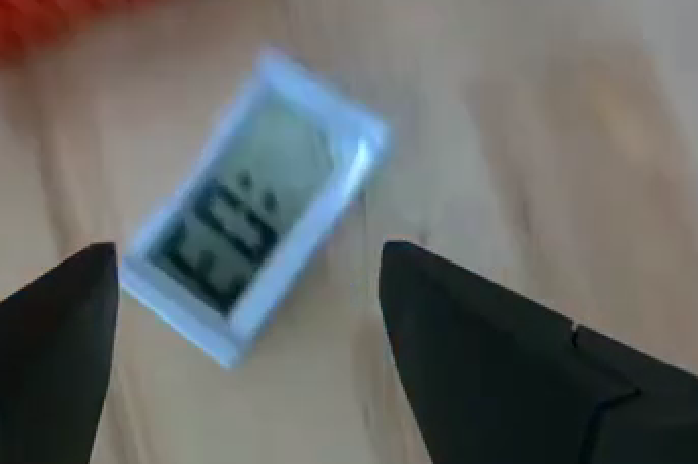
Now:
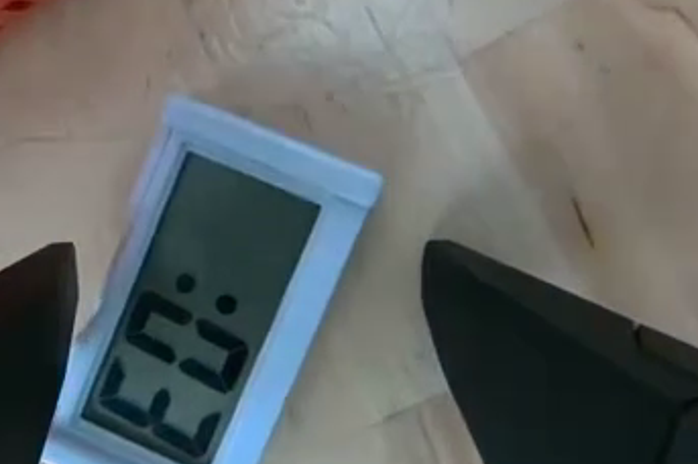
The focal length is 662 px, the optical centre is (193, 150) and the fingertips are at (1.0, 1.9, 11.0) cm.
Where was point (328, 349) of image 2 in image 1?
[326, 261]
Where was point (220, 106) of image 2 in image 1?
[297, 71]
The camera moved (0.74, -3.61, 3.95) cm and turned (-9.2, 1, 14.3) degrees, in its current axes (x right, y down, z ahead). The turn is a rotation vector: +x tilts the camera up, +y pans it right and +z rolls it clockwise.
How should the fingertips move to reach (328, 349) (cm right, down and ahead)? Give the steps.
In image 1: (326, 261)
Lens distortion: small
Corrected for the turn = (326, 261) rotated by (9.2, -1, -14.3) degrees = (323, 120)
Parallax in y = 120 − 349 = -229 px
Pixels from centre = 120 − 150 = -30 px
Depth = (focal length × move down − pixels from centre × move ahead) / parallax = (662 × (-3.61) − (-30) × 3.95) / (-229) = (-2389.82 − (-118.5)) / (-229) = -2271.32 / (-229) = 9.9 cm
Right of the camera = (x − centre x) × depth / focal length = (328 − 193) × 9.9 / 662 = 2.0 cm
Down from the camera = (y − centre y) × depth / focal length = (349 − 150) × 9.9 / 662 = 3.0 cm
From the fingertips = (right, down, depth) − fingertips = (2.0, 3.0, 9.9) − (1.0, 1.9, 11.0) = (1.0, 1.1, -1.1) cm
Between the fingers? yes
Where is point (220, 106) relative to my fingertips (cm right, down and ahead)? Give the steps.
In image 1: (297, 71)
Lens distortion: small
Corrected for the turn = (297, 71) rotated by (9.2, -1, -14.3) degrees = (252, -61)
Parallax in y = -61 − 106 = -167 px
Pixels from centre = -61 − 150 = -211 px
Depth = (focal length × move down − pixels from centre × move ahead) / parallax = (662 × (-3.61) − (-211) × 3.95) / (-167) = (-2389.82 − (-833.45)) / (-167) = -1556.37 / (-167) = 9.3 cm
Right of the camera = (x − centre x) × depth / focal length = (220 − 193) × 9.3 / 662 = 0.4 cm
Down from the camera = (y − centre y) × depth / focal length = (106 − 150) × 9.3 / 662 = -0.6 cm
From the fingertips = (right, down, depth) − fingertips = (0.4, -0.6, 9.3) − (1.0, 1.9, 11.0) = (-0.6, -2.5, -1.7) cm
Between the fingers? no
